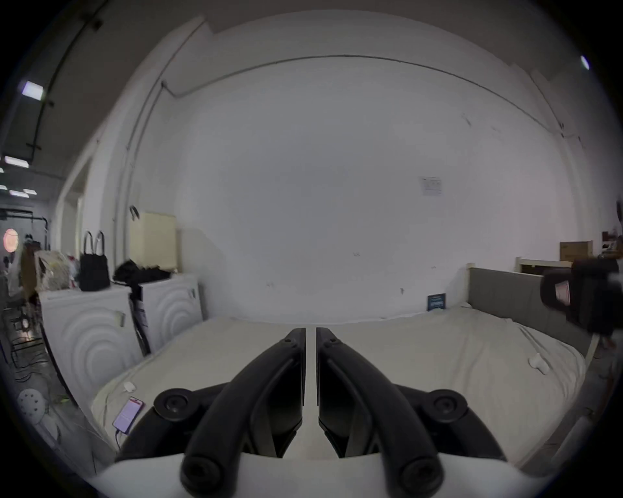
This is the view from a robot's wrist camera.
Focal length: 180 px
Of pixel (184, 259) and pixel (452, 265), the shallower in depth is pixel (452, 265).
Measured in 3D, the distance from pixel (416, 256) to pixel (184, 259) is 1.98 m.
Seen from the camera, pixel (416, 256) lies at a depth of 1.24 m.
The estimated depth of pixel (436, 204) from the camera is 1.23 m.
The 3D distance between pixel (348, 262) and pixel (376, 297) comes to 0.33 m.
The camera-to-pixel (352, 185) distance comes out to 1.30 m.
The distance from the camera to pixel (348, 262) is 1.29 m.
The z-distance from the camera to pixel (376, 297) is 1.26 m.
